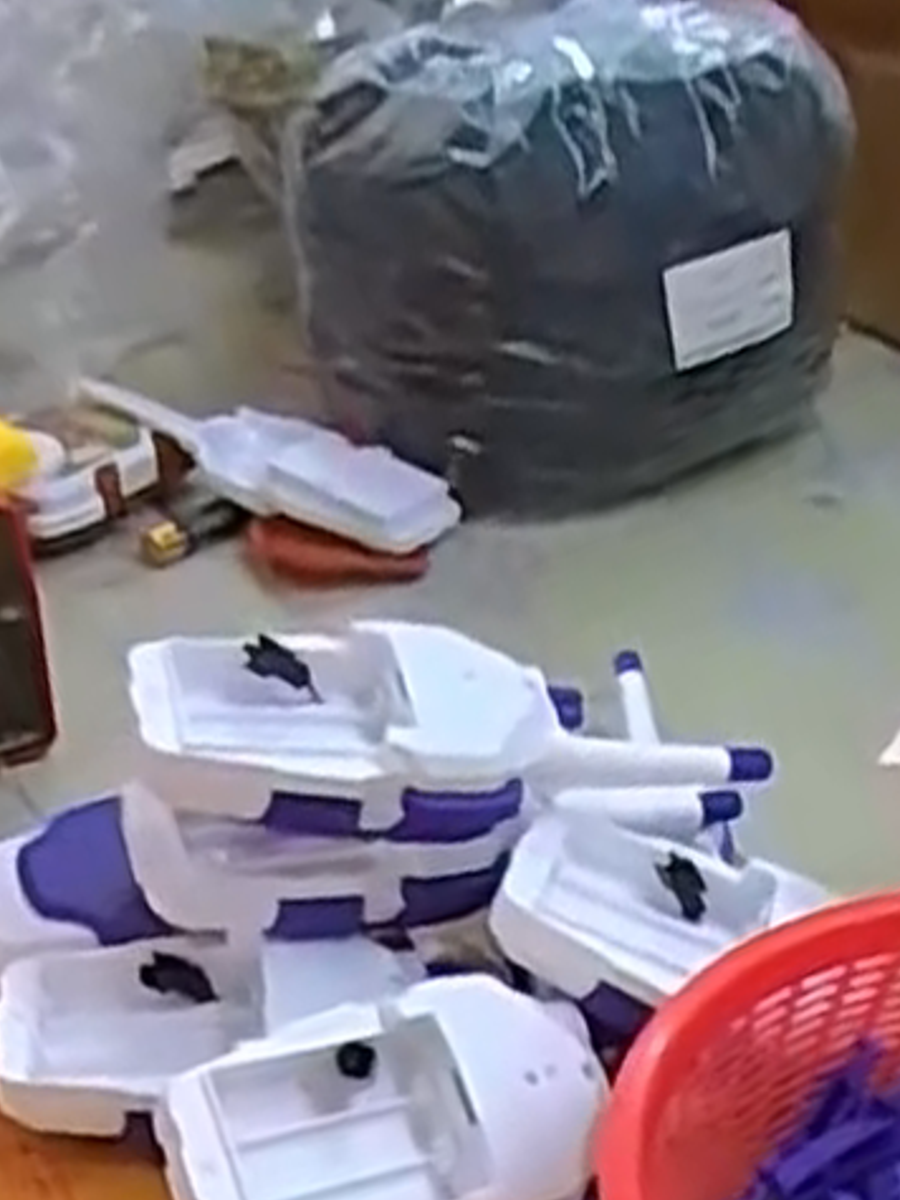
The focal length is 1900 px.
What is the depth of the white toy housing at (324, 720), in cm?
48.8
